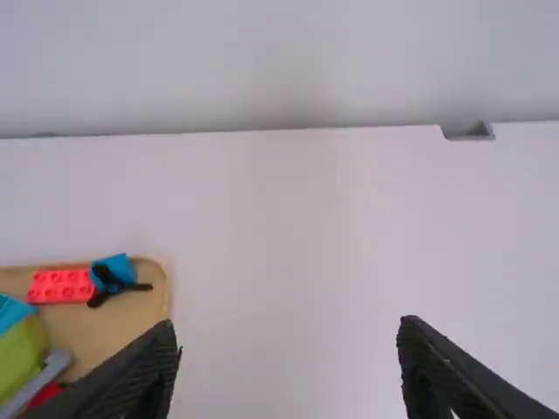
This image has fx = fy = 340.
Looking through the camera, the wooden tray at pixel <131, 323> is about 31.1 cm away.
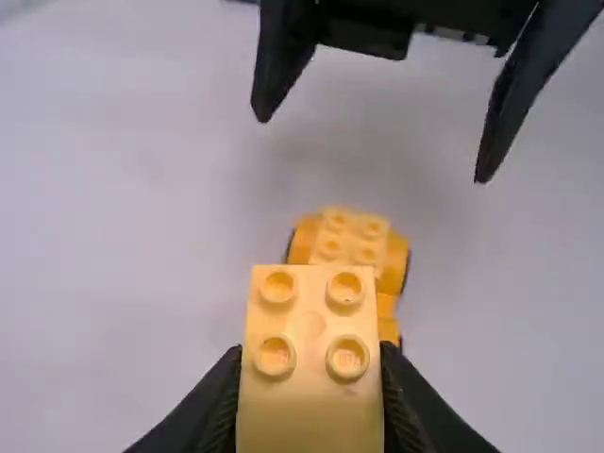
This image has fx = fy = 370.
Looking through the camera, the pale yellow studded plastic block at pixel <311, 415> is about 7.9 cm away.
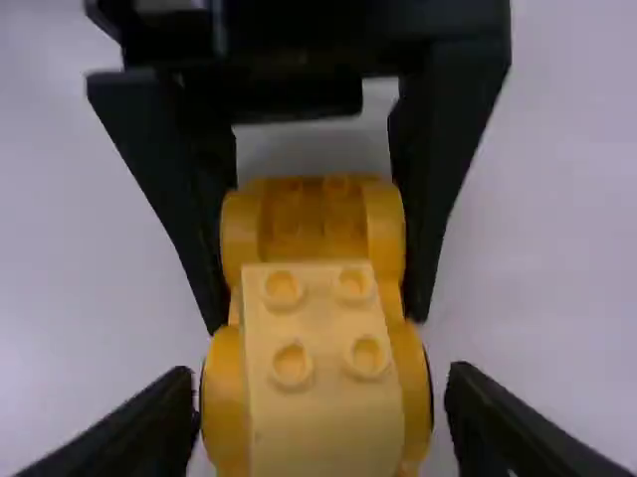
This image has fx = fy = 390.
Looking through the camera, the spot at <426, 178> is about 10.1 cm away.
